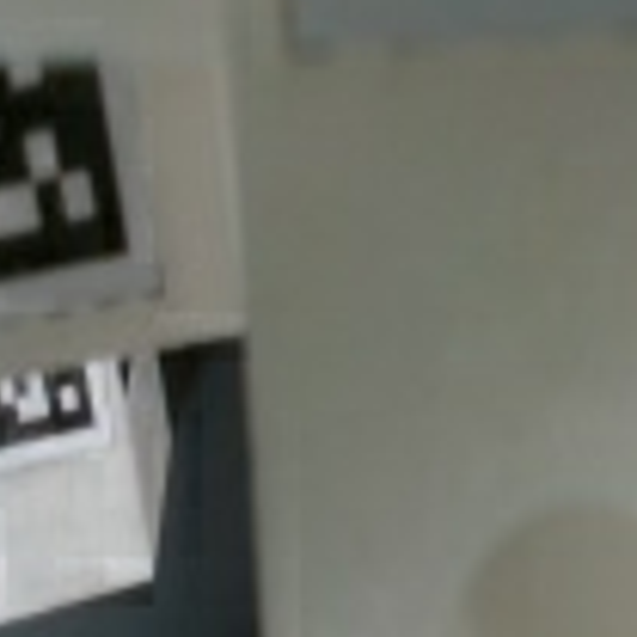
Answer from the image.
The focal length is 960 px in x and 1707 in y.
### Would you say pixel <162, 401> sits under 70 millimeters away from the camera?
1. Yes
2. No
2.

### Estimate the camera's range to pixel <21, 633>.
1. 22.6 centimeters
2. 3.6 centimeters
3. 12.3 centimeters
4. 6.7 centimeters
1.

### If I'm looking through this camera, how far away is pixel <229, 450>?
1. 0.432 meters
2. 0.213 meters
2.

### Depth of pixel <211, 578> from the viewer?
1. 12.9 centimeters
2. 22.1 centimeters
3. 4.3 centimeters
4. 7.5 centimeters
2.

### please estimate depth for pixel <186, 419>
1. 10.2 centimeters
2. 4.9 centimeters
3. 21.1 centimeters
3.

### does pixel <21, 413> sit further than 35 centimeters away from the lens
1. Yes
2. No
2.

